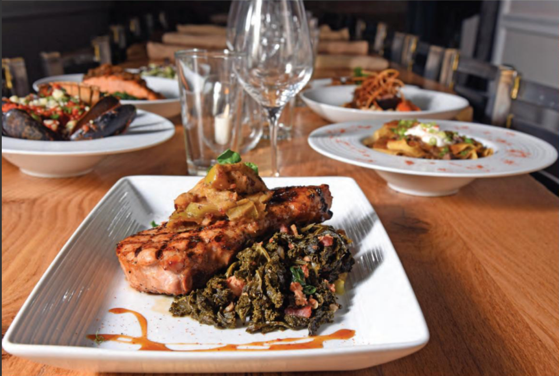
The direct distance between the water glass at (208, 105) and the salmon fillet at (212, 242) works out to 285 millimeters.
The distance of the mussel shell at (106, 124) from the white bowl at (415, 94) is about 505 millimeters.
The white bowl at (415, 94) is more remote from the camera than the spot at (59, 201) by 389 millimeters.
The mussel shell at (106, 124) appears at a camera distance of 821 millimeters.
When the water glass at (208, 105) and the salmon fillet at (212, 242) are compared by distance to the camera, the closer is the salmon fillet.
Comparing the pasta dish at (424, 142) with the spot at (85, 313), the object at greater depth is the pasta dish at (424, 142).
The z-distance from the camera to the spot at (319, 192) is 659 millimeters.
